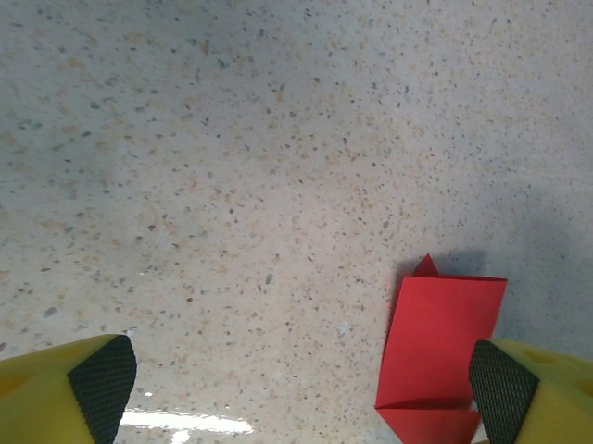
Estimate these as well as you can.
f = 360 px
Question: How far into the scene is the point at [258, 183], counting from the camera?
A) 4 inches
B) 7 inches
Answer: B

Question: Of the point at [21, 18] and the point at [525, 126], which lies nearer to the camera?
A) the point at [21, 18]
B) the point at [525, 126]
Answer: A

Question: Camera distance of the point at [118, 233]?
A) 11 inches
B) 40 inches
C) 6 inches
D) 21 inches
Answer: C

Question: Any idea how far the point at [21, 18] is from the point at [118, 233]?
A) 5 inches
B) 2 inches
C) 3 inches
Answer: C

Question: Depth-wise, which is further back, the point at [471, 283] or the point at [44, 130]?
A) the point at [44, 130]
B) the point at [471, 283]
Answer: B

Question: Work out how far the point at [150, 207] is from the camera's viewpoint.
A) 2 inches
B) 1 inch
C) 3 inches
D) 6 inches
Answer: D

